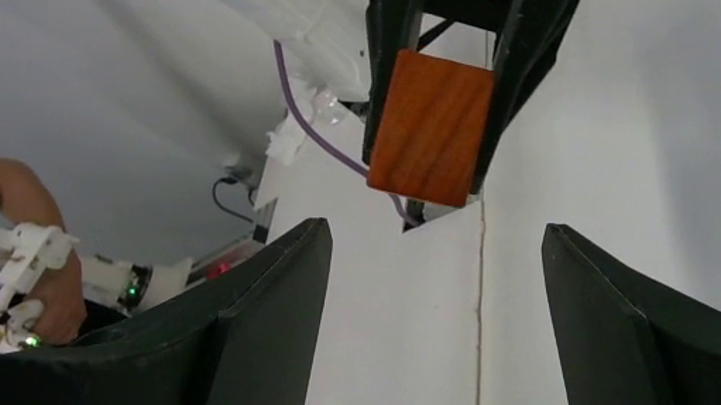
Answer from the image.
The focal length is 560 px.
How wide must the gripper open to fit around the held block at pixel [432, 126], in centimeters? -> About 3.1 centimeters.
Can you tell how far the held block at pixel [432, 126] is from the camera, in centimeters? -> About 16.5 centimeters.
